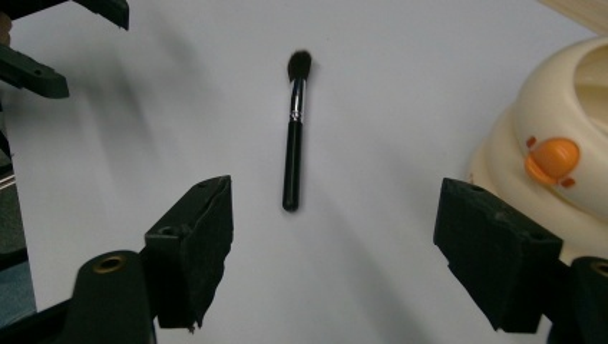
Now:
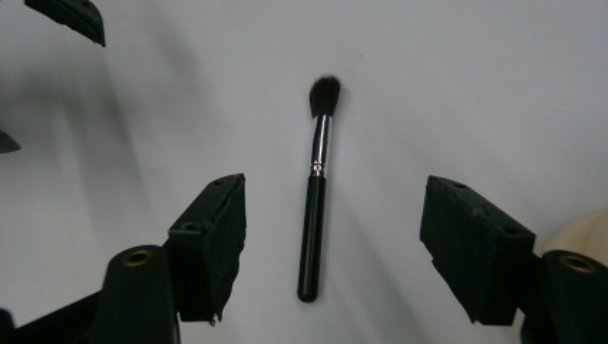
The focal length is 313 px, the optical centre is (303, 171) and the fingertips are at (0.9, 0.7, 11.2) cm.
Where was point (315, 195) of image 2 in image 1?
[293, 134]
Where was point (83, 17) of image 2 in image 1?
[115, 5]
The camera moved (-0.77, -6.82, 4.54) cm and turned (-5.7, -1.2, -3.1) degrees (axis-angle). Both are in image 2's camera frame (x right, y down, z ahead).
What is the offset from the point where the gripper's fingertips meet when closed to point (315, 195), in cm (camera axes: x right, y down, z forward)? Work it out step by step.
In image 1: (293, 134)
Lens distortion: small
Without the rotation = (293, 134) rotated by (5.7, 1.2, 3.1) degrees = (302, 102)
Shift in y = 102 - 195 = -93 px
Pixels from centre = 102 - 171 = -69 px
Depth = (focal length * move down - pixels from centre * move ahead) / shift = (313 * (-6.82) - (-69) * 4.54) / (-93) = (-2134.66 - (-313.26)) / (-93) = -1821.4 / (-93) = 19.6 cm
Right of the camera = (x - centre x) * depth / focal length = (315 - 303) * 19.6 / 313 = 0.8 cm
Down from the camera = (y - centre y) * depth / focal length = (195 - 171) * 19.6 / 313 = 1.5 cm
From the fingertips = (right, down, depth) - fingertips = (0.8, 1.5, 19.6) - (0.9, 0.7, 11.2) = (-0.1, 0.8, 8.4) cm
If I closed now, would that point be between the fingertips? no
